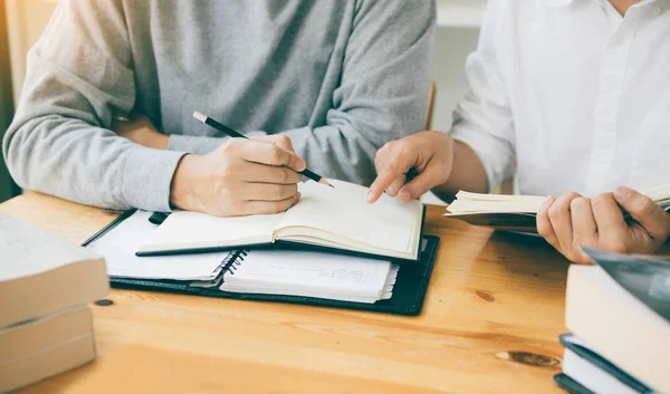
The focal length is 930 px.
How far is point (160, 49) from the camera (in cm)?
117.7
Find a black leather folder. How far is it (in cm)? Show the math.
Position in the image: (394, 305)
Opposite edges: (83, 244), (424, 288)
Size in pixels = √((424 − 83)² + (288 − 244)²) = 344 px
Actual size ≈ 32.0 cm
Distance = focal length × actual size ÷ size in pixels = 930 × 32.0 ÷ 344 = 86.5 cm
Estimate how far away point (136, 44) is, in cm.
117.9
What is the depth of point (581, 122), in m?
1.137
